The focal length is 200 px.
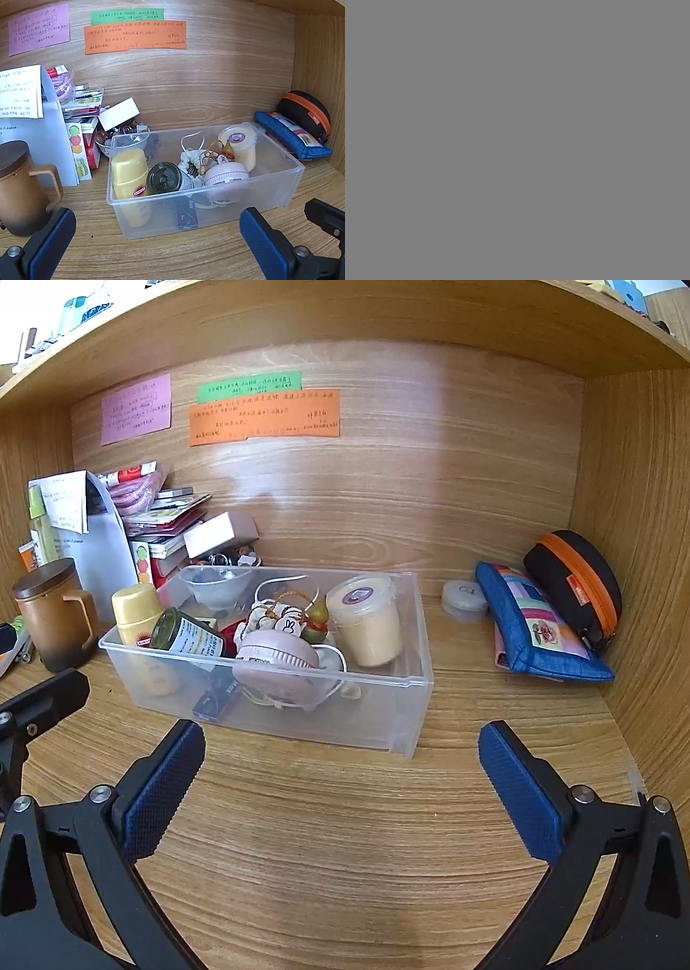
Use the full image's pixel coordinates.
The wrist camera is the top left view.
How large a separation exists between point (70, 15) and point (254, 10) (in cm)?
41.1

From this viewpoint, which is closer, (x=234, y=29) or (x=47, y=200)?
(x=47, y=200)

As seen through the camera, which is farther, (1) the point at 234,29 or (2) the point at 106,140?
(1) the point at 234,29

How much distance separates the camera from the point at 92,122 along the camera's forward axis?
31.2 cm

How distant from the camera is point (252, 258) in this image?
191 millimetres

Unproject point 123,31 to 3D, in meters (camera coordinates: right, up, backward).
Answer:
(-0.092, 0.218, -0.343)

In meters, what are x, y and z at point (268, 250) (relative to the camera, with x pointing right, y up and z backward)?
(0.044, -0.048, -0.070)

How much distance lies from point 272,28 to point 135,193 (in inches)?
19.58

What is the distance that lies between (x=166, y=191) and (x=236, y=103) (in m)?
0.35

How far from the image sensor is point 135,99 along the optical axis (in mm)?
410

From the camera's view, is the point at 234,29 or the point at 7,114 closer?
the point at 7,114

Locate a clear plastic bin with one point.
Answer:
[271, 199]

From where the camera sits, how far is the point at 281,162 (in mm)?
275

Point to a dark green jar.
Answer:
(166, 178)

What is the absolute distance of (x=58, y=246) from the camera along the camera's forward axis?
0.07 m

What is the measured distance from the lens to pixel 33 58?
312 mm

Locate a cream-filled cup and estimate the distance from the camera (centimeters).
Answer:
[238, 146], 29.9 centimeters

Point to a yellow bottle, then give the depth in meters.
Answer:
(131,177), 0.201 meters

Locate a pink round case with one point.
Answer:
[226,174]

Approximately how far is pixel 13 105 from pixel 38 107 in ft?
0.16

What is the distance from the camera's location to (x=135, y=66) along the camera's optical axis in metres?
0.38

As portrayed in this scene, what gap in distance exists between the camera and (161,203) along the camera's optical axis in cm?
19.6

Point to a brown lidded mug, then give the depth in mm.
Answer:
(12, 186), 170 mm
